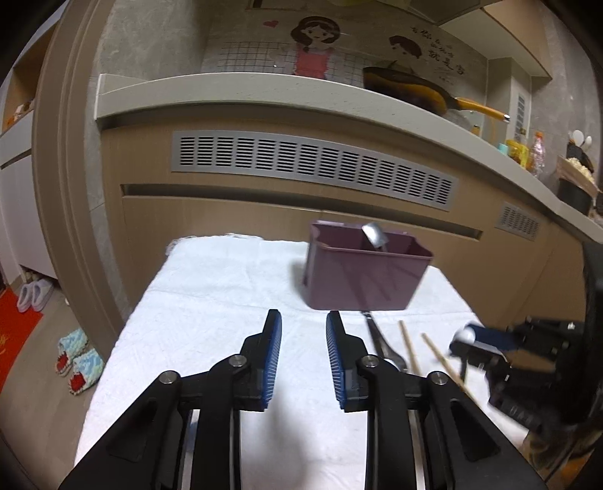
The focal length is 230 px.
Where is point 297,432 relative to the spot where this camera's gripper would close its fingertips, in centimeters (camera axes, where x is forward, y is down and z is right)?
(4.6, 13.7, -0.5)

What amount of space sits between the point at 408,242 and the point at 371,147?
186 mm

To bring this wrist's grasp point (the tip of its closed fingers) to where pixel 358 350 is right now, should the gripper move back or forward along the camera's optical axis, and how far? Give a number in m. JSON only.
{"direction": "back", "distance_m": 0.043}

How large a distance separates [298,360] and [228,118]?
15.61 inches

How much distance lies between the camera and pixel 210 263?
0.390 m

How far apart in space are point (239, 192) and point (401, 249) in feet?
1.045

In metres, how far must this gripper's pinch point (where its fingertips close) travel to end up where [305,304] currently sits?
0.218

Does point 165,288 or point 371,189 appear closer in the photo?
point 165,288

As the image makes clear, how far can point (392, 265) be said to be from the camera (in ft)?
1.011

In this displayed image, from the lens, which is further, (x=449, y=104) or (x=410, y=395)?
(x=449, y=104)

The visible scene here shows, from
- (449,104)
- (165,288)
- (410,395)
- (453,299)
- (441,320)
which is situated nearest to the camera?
(410,395)

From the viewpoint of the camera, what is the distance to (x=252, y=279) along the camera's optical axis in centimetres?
37.3

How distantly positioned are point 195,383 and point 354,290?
0.928 ft

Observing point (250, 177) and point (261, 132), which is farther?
point (250, 177)

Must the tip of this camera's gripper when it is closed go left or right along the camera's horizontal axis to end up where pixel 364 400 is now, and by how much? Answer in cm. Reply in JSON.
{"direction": "right", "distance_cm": 2.1}

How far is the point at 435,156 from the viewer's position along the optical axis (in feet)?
1.275

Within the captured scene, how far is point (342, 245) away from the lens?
1.211ft

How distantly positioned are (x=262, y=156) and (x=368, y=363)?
1.266ft

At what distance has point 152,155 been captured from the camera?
1.170 ft

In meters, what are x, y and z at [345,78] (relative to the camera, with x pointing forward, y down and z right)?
(0.745, -0.729, 0.176)

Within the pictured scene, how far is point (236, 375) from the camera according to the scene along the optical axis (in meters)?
0.069

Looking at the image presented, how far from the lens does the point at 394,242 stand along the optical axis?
378 mm

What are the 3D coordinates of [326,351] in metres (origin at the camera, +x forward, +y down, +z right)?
(0.273, 0.121, 0.030)

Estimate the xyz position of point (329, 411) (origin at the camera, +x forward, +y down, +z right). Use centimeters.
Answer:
(20.2, 16.3, 2.8)

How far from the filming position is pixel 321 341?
0.285 meters

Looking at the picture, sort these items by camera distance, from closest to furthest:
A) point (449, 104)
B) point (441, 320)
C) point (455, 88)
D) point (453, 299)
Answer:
1. point (441, 320)
2. point (453, 299)
3. point (449, 104)
4. point (455, 88)

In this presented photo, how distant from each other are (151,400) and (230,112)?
0.421 metres
